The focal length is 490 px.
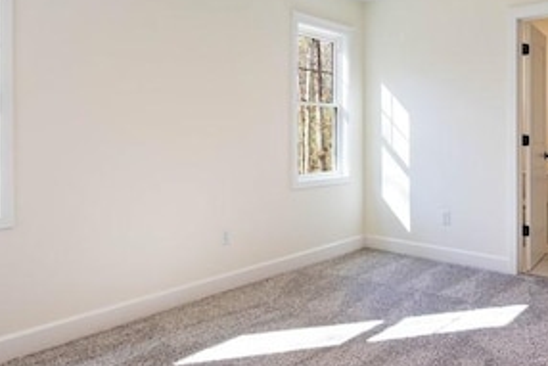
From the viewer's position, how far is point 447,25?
164 inches

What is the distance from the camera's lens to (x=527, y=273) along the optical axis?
392 cm

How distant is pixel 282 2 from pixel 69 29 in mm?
1778

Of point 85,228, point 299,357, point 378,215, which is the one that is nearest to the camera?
point 299,357

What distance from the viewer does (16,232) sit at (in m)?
2.99

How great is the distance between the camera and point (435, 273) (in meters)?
4.07

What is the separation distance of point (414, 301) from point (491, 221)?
3.79 ft

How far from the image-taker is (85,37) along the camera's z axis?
10.2ft

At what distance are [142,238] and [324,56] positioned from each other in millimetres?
2435

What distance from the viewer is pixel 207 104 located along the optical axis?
147 inches

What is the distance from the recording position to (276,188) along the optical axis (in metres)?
4.25

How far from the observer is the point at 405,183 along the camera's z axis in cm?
462

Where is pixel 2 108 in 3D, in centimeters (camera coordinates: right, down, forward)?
(-138, -41, 286)

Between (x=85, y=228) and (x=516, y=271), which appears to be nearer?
(x=85, y=228)

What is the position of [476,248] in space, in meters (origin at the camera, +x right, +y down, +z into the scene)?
(1.80, 0.57, 4.16)

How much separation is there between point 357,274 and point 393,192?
1010mm

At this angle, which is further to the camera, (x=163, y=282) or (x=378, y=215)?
(x=378, y=215)

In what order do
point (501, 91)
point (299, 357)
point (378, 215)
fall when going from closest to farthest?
point (299, 357) < point (501, 91) < point (378, 215)

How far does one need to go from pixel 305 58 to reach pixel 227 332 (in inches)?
101

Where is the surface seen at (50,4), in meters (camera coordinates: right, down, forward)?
(-1.22, -1.02, 2.96)

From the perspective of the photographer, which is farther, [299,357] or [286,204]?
[286,204]

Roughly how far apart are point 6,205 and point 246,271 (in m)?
1.72

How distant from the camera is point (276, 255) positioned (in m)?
4.27
